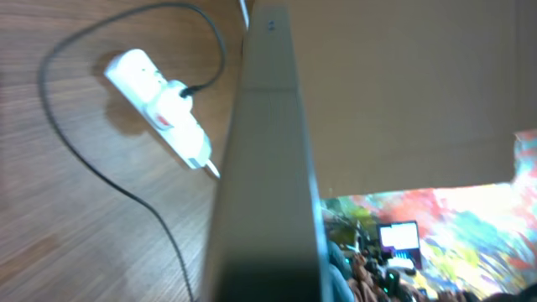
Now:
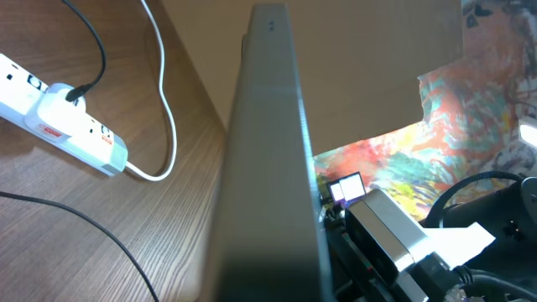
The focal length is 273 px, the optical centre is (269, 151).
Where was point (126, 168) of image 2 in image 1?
[205, 165]
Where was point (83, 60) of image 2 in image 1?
[193, 64]
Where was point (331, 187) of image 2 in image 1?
[380, 229]
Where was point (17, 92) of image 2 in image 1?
[145, 83]
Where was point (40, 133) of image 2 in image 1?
[153, 120]
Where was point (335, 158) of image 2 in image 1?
[391, 200]
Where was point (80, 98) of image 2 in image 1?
[189, 96]
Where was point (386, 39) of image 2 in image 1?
[484, 87]
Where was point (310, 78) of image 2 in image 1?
[389, 114]
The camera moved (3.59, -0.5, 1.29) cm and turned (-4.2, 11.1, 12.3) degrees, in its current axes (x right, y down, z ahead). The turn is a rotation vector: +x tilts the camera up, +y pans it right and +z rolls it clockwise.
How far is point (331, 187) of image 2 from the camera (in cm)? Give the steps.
Match in image 1: (380, 229)
Lens distortion: small
Corrected for the turn = (380, 229) rotated by (4.2, -11.1, -12.3) degrees = (332, 186)
Parallax in x = 332 - 331 = 1 px, too small to triangulate
Estimated depth: about 255.9 cm
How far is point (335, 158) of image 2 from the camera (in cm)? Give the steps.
Match in image 1: (391, 200)
Lens distortion: small
Corrected for the turn = (391, 200) rotated by (4.2, -11.1, -12.3) degrees = (337, 158)
Parallax in x = 337 - 335 = 2 px, too small to triangulate
Estimated depth: about 258.2 cm
